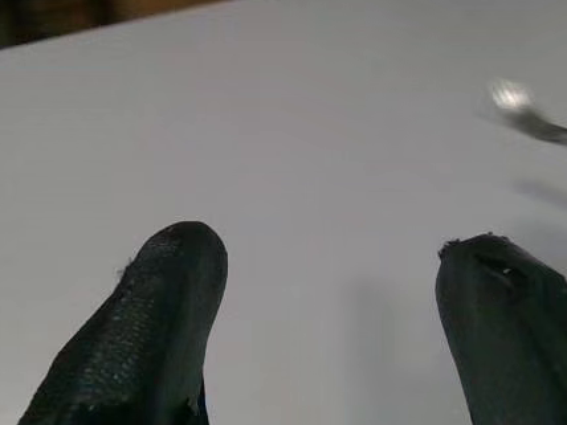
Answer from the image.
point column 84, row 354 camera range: 2.5 inches.
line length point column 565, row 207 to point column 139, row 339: 11.6 inches.
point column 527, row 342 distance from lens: 2.7 inches.
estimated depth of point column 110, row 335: 2.6 inches.
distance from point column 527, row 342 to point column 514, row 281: 0.5 inches.
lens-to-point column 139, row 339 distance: 2.6 inches.
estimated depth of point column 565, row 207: 11.9 inches.
